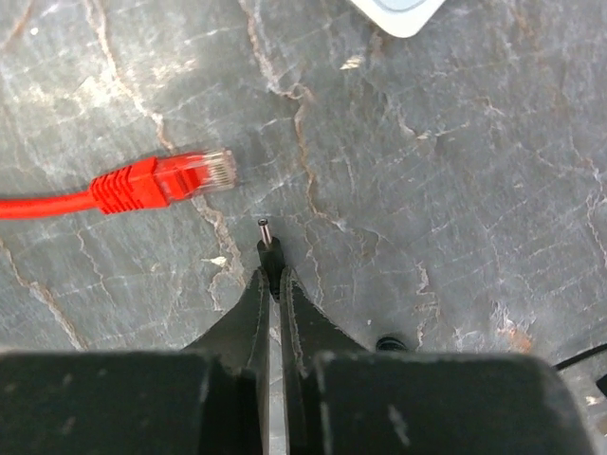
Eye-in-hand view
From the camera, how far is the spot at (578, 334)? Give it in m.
0.188
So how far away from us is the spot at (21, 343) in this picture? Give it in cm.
15.5
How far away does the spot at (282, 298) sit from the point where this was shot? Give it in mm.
114
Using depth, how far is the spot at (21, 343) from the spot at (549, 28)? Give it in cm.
21.1
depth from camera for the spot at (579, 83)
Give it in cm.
12.9
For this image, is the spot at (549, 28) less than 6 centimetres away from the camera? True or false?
False
